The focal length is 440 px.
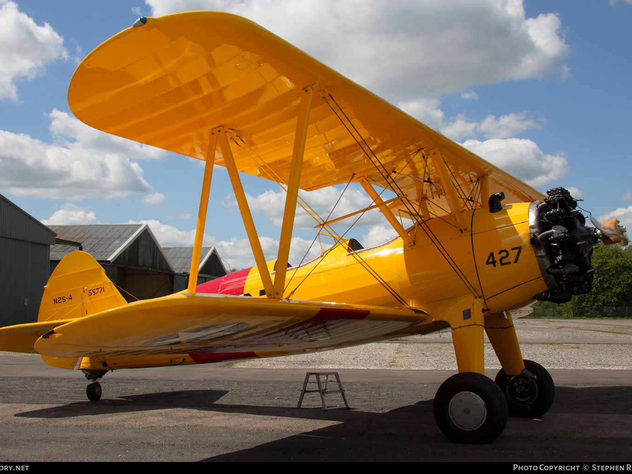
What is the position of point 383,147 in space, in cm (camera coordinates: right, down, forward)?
(87, -115, 570)

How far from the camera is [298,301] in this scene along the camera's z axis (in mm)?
3823

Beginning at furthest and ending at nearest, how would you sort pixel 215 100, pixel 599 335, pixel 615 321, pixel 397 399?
pixel 615 321
pixel 599 335
pixel 397 399
pixel 215 100

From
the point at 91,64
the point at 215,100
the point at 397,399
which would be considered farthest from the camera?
the point at 397,399

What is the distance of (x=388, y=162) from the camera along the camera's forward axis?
6.18m

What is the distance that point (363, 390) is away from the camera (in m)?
8.18

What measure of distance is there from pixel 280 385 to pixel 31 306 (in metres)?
23.1

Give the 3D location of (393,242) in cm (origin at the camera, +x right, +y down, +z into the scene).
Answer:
(102, 7, 579)

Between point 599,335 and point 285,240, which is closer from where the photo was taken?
point 285,240

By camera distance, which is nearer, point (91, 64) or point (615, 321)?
point (91, 64)

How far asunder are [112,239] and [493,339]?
1165 inches

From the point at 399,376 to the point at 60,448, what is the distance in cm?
721

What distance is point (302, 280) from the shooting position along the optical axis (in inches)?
246

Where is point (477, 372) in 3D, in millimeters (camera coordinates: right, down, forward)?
(1653, 1388, 4563)

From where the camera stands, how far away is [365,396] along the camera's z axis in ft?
24.7

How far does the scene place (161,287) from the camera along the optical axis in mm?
36942

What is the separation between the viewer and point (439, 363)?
40.7 feet

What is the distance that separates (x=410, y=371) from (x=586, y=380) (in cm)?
369

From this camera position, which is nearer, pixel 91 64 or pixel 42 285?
pixel 91 64

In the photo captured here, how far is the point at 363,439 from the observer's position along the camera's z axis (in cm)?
475

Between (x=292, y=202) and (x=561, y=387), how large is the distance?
6.82m

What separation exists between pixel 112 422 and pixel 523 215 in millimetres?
5758

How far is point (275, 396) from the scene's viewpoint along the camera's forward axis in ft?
25.3
